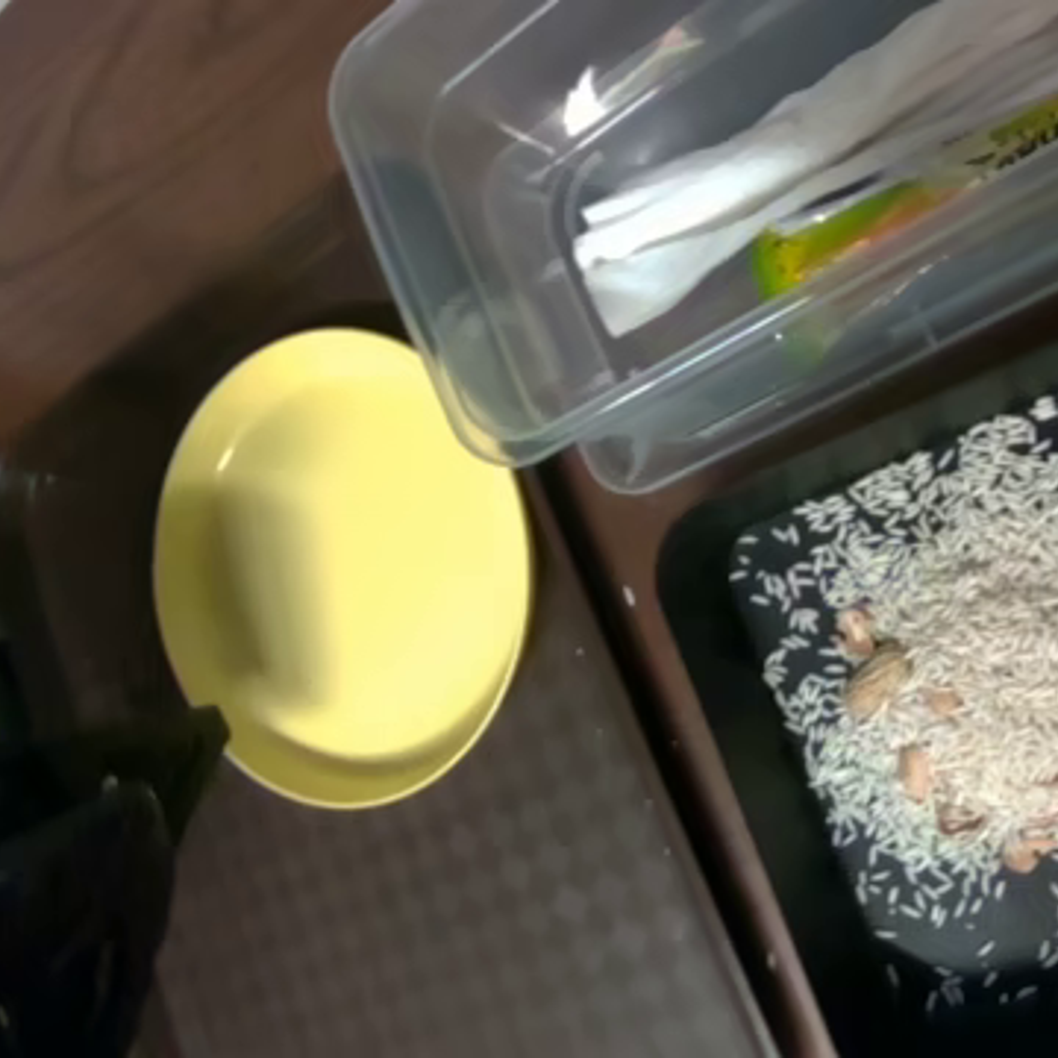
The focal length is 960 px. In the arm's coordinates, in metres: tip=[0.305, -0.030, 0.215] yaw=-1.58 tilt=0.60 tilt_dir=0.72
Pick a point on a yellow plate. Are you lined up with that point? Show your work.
Yellow plate: at (345, 539)
Where the gripper would land if lowered vertically: (920, 643)
Error right in the image ≈ -0.223 m
Error up in the image ≈ 0.030 m
Image right, in the arm's axes = (cos(yaw), sin(yaw)) = (cos(-1.58), sin(-1.58)) = (-0.009, -1.000)
Image up, in the arm's axes = (-sin(yaw), cos(yaw)) = (1.000, -0.009)
Move = error right * image right + error up * image up = -0.223 * (-0.009, -1.000) + 0.030 * (1.000, -0.009) = (0.032, 0.223) m
New position = tip + move = (0.305, -0.030) + (0.032, 0.223) = (0.337, 0.193) m
Length of the move = sqrt(0.032^2 + 0.223^2) = 0.225 m
Lined up (within 0.02 m)? 0.225 >= 0.02, so no
